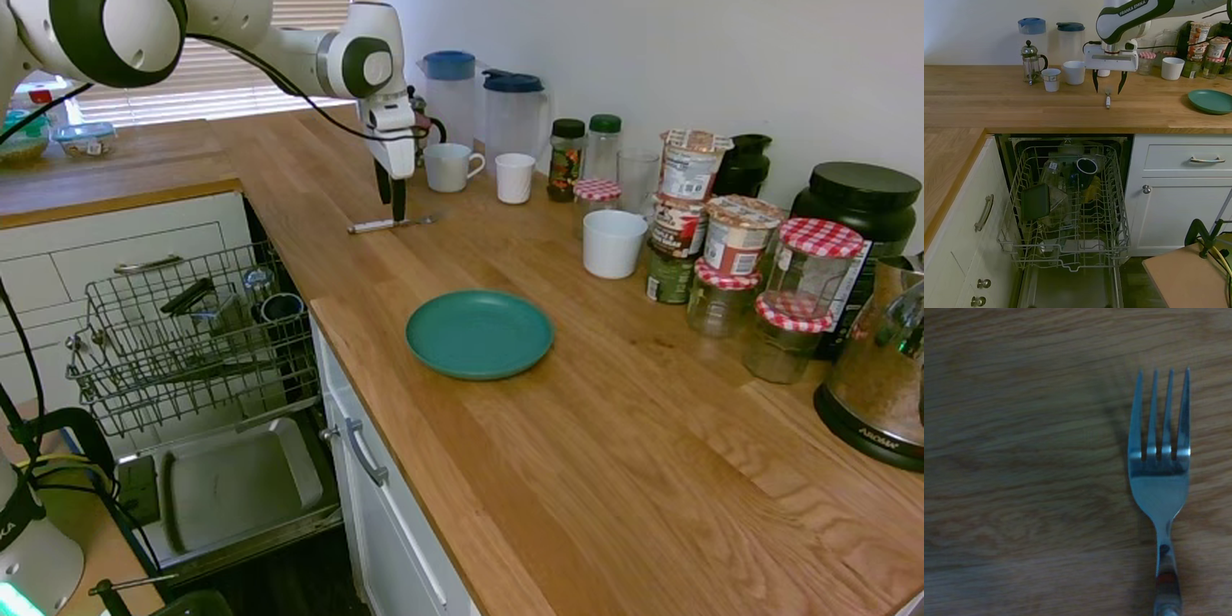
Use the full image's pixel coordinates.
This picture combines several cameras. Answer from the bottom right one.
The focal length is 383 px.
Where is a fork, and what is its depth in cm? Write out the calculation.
Pixel: (1159, 481)
Edge pixels: (1132, 492), (1188, 492)
Span in pixels = 1188 - 1132 = 56 px
True span ≈ 2.3 cm
Distance from the camera = focal length × true span / span in pixels = 383 × 2.3 / 56 = 15.7 cm
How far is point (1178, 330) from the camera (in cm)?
18.0
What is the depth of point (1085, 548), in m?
0.171
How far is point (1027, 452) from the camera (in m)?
0.176
